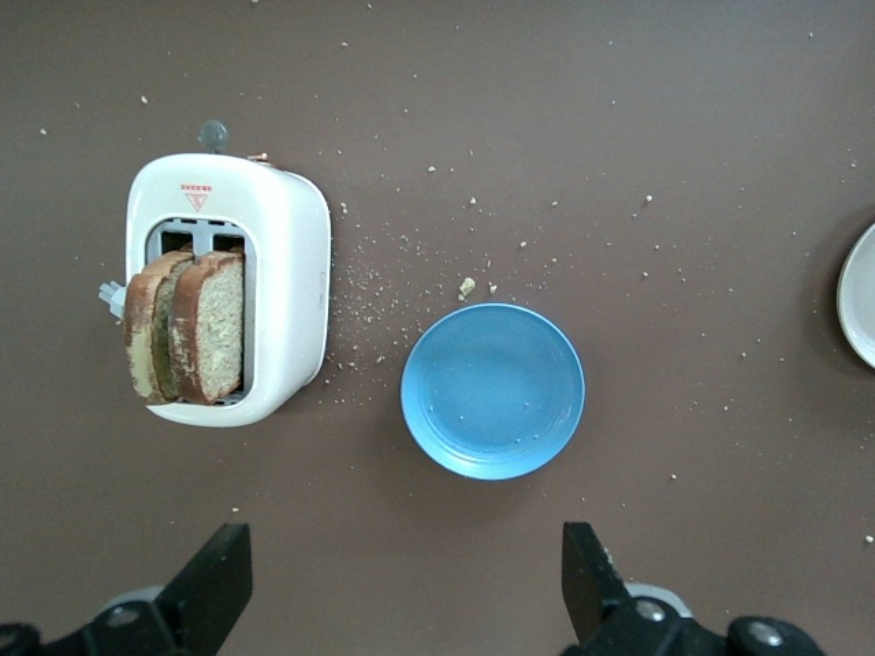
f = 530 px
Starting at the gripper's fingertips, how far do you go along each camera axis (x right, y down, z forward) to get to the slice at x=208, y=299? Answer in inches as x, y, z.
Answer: (-5.9, -3.4, 7.9)
